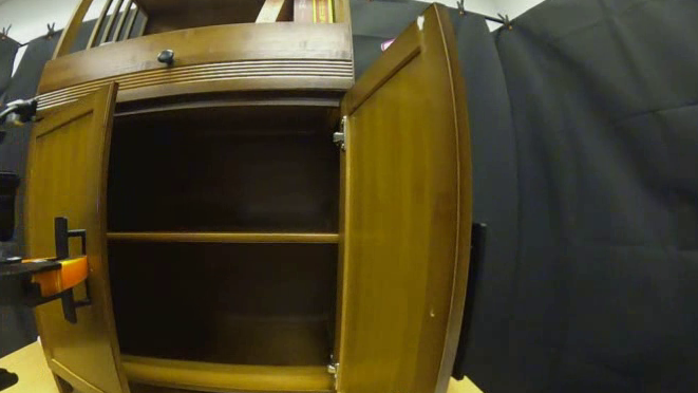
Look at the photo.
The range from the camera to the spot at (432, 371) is 18.9 centimeters.
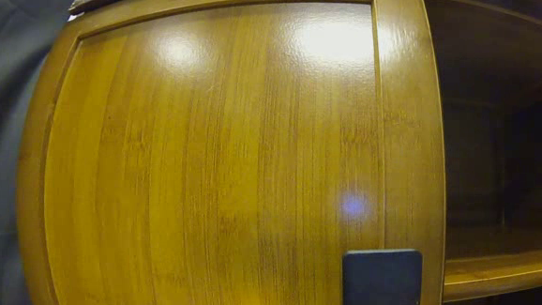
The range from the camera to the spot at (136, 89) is 16.7 centimeters.
